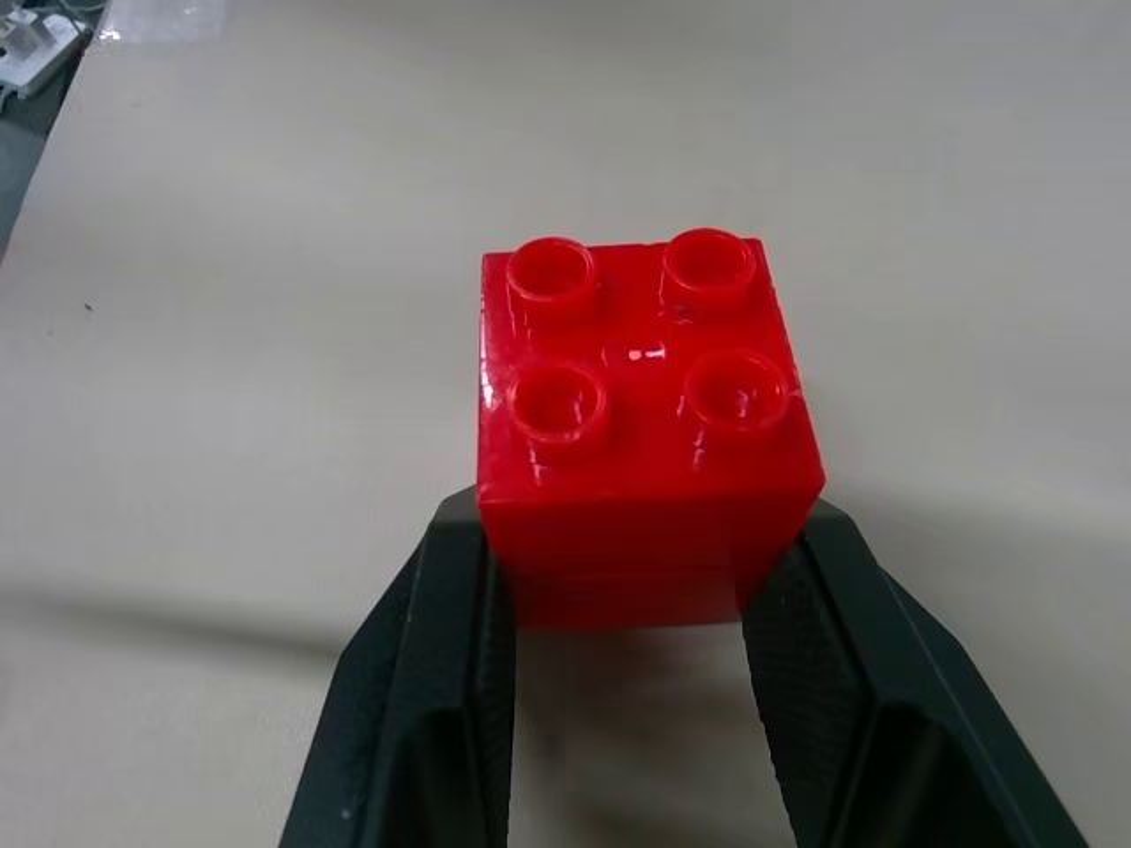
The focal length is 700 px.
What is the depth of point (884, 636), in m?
0.06
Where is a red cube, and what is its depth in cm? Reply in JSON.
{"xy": [649, 460], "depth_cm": 6.7}
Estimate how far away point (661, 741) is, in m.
0.08
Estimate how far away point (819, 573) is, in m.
0.07
